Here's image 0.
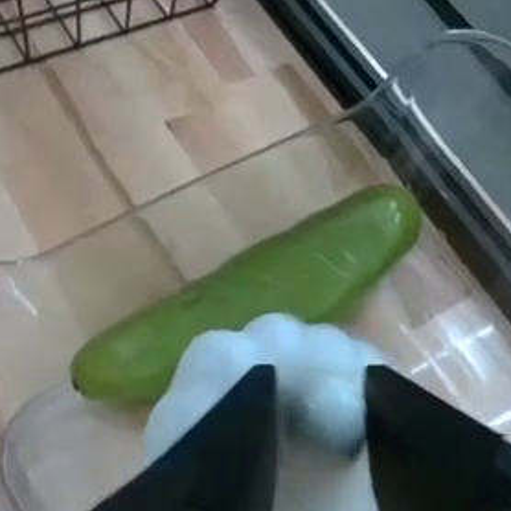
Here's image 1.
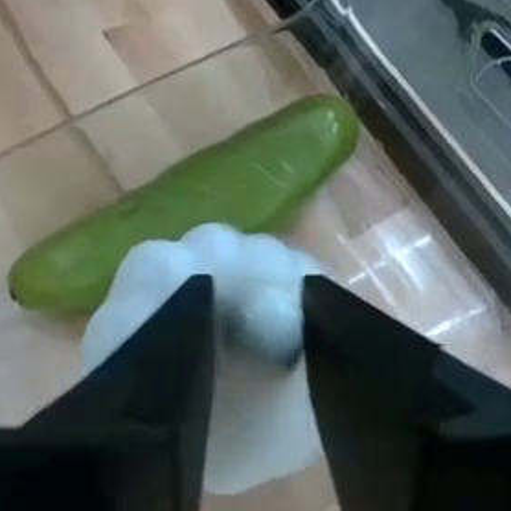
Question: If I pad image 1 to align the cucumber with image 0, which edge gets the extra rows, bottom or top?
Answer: Top

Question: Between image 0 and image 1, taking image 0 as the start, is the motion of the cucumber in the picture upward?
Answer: Yes

